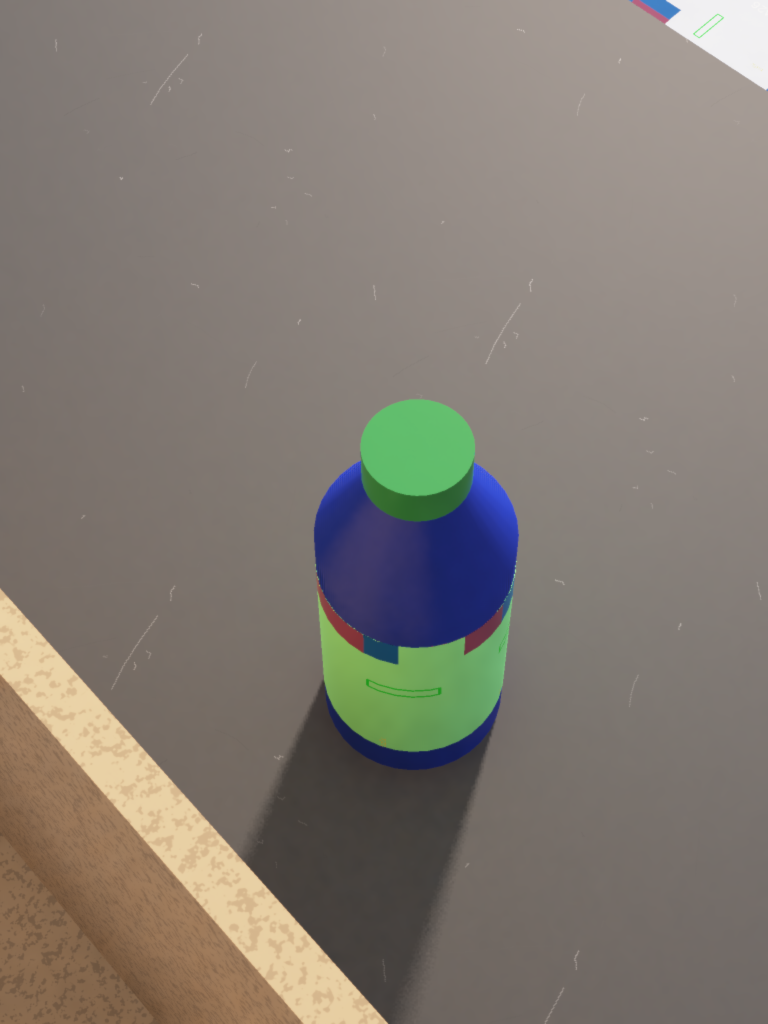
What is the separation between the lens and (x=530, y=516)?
65.0cm

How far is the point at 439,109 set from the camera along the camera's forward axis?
0.746m

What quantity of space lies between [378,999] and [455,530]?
0.510 ft

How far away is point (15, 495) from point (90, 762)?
0.993ft

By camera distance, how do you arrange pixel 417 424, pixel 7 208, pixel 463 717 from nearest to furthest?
pixel 417 424 < pixel 463 717 < pixel 7 208

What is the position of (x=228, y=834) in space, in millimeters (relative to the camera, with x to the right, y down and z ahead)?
(-49, 101, 591)

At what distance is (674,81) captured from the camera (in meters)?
0.753

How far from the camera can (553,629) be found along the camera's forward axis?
2.057ft

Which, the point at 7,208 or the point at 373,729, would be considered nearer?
the point at 373,729

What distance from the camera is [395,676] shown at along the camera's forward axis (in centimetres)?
54.3

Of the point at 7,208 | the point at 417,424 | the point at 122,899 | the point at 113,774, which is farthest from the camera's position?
the point at 7,208

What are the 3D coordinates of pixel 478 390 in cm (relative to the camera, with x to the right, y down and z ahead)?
(3.4, -4.4, 67.7)

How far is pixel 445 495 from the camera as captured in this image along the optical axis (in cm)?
48.6

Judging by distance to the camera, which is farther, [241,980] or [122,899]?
[122,899]

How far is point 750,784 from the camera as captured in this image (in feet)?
1.963

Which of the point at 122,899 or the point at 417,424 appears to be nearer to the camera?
the point at 122,899

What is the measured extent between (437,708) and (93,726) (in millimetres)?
207

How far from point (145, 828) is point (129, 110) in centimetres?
44.9

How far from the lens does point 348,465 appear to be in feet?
2.167

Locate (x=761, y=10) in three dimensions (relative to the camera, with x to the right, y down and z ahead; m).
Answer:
(0.368, -0.490, 1.832)

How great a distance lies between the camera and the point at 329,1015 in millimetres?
340

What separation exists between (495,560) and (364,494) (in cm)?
4.2
